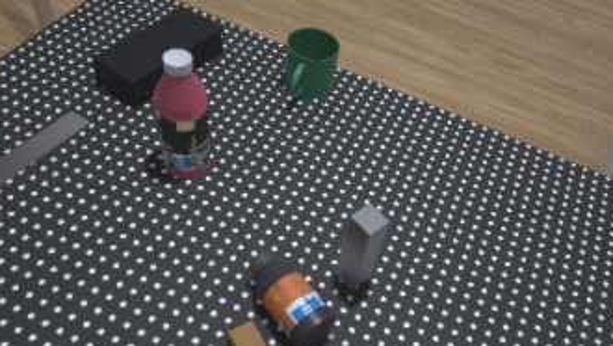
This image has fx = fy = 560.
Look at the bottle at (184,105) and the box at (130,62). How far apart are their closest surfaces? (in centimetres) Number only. 8.9
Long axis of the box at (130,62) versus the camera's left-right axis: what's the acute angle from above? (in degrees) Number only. 54
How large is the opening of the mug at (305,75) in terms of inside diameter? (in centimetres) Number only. 7.4
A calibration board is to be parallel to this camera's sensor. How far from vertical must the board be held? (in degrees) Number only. 48
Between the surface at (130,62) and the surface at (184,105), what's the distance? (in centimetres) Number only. 19.7
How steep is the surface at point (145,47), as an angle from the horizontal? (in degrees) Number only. 0
